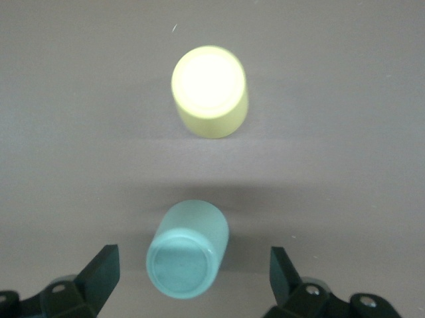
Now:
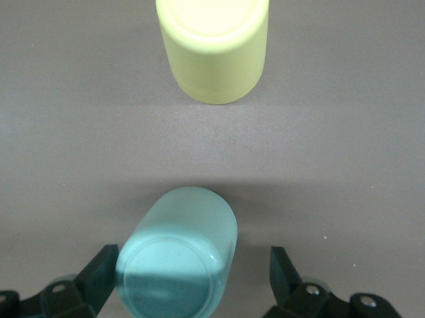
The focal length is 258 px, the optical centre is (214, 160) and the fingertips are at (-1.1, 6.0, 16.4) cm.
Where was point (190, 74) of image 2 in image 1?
[193, 125]
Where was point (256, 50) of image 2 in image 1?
[239, 111]
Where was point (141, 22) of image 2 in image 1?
[155, 77]
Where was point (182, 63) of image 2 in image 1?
[188, 120]
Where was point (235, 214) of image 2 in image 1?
[227, 219]
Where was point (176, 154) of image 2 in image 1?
[183, 171]
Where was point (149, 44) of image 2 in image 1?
[161, 93]
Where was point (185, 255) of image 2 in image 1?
[192, 249]
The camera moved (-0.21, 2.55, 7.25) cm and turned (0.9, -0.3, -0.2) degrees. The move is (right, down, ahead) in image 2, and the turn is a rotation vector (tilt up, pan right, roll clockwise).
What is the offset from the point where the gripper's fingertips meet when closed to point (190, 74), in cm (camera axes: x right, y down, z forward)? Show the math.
In image 1: (193, 125)
Lens distortion: small
With the camera's turn undone = (193, 125) rotated by (-0.9, 0.3, 0.2) degrees = (195, 129)
Parallax in y = 129 - 74 = 55 px
Pixels from centre = 129 - 160 = -31 px
Depth = (focal length * move down - pixels from centre * move ahead) / parallax = (258 * 2.55 - (-31) * 7.25) / 55 = (657.9 - (-224.75)) / 55 = 882.65 / 55 = 16.0 cm
Right of the camera = (x - centre x) * depth / focal length = (190 - 214) * 16.0 / 258 = -1.5 cm
Down from the camera = (y - centre y) * depth / focal length = (74 - 160) * 16.0 / 258 = -5.3 cm
Offset = (right, down, depth) - fingertips = (-1.5, -5.3, 16.0) - (-1.1, 6.0, 16.4) = (-0.4, -11.3, -0.4) cm
Would closing now pinch that exact spot? no
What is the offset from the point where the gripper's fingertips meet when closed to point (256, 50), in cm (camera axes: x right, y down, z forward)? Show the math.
In image 1: (239, 111)
Lens distortion: small
With the camera's turn undone = (239, 111) rotated by (-0.9, 0.3, 0.2) degrees = (240, 115)
Parallax in y = 115 - 50 = 65 px
Pixels from centre = 115 - 160 = -45 px
Depth = (focal length * move down - pixels from centre * move ahead) / parallax = (258 * 2.55 - (-45) * 7.25) / 65 = (657.9 - (-326.25)) / 65 = 984.15 / 65 = 15.1 cm
Right of the camera = (x - centre x) * depth / focal length = (256 - 214) * 15.1 / 258 = 2.5 cm
Down from the camera = (y - centre y) * depth / focal length = (50 - 160) * 15.1 / 258 = -6.4 cm
Offset = (right, down, depth) - fingertips = (2.5, -6.4, 15.1) - (-1.1, 6.0, 16.4) = (3.6, -12.4, -1.3) cm
Would closing now pinch that exact spot? no
